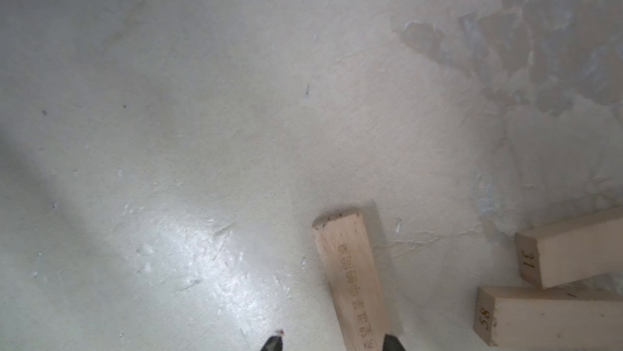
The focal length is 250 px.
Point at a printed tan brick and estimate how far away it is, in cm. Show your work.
Position in the image: (350, 290)
Edges: (332, 297), (381, 285)
Apparent size = √((381 − 332)² + (297 − 285)²) = 50 px
True size ≈ 2.5 cm
Distance = focal length × true size ÷ apparent size = 250 × 2.5 ÷ 50 = 12.5 cm
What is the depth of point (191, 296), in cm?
13.5
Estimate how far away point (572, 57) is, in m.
0.124
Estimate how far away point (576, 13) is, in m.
0.122
